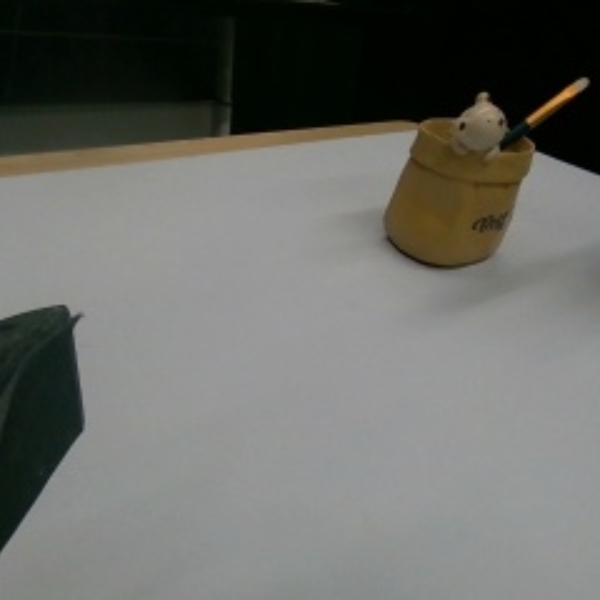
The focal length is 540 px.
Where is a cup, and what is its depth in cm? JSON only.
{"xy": [451, 208], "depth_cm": 33.3}
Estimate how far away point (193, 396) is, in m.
0.232
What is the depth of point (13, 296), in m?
0.276
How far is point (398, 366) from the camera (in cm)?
26.7
